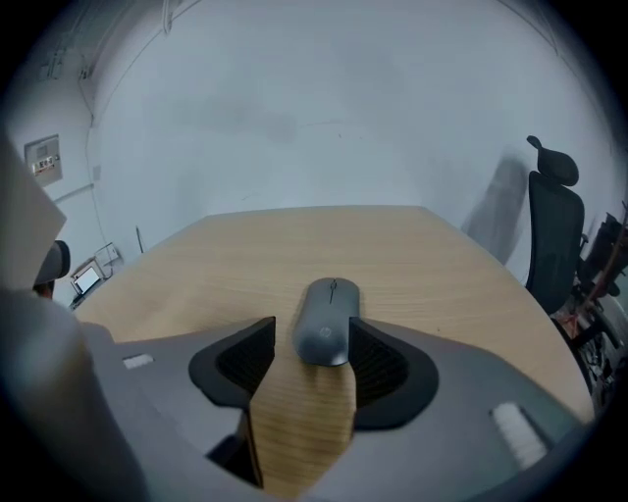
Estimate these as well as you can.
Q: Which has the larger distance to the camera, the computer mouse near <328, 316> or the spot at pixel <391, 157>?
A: the spot at pixel <391, 157>
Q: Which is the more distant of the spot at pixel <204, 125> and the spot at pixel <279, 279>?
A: the spot at pixel <204, 125>
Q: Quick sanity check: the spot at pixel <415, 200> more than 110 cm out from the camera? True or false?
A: false
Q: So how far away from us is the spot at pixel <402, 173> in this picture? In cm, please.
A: 46.4 cm
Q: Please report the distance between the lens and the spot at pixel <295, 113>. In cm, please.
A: 42.1 cm
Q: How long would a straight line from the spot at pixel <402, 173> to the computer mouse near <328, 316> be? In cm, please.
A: 56.8 cm
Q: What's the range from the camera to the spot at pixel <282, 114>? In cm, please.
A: 42.7 cm
